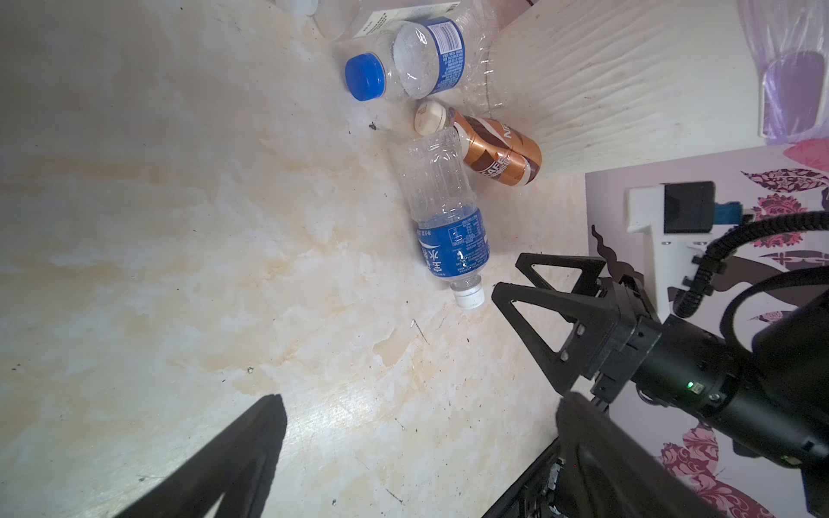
(1) Using the camera axes x forward, y right, z up, what are the x, y, z coordinates of the blue label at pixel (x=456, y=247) in inches?
Solution: (10.3, 1.3, 0.0)
